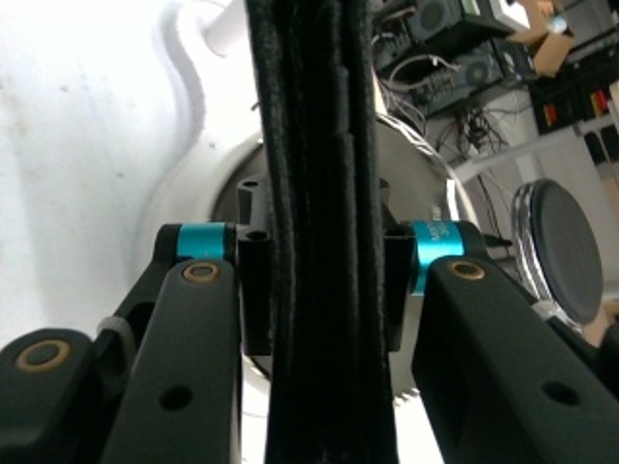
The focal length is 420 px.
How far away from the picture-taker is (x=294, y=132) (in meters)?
0.07

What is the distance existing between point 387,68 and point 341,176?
1540 millimetres

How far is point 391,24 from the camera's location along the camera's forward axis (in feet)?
4.74

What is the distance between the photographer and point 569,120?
2353 millimetres

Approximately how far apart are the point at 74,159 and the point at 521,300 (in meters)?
0.20

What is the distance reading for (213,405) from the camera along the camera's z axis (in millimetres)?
49

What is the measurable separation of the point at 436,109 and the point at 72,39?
1.56 metres

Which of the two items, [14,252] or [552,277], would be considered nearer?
[14,252]

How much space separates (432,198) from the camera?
0.20m

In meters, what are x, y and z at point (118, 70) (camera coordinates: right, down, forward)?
(-0.104, -0.088, 0.220)

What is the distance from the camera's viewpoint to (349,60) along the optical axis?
65 mm

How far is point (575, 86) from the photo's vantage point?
2314mm

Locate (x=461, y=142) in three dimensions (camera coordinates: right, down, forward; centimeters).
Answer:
(62.6, -37.4, 179.7)

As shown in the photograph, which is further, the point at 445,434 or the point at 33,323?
the point at 33,323

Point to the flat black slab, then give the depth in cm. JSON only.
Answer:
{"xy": [322, 232], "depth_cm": 7.2}

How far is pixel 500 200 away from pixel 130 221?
6.322ft

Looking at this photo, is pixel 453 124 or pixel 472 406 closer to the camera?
pixel 472 406

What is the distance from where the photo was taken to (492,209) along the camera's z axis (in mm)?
1854
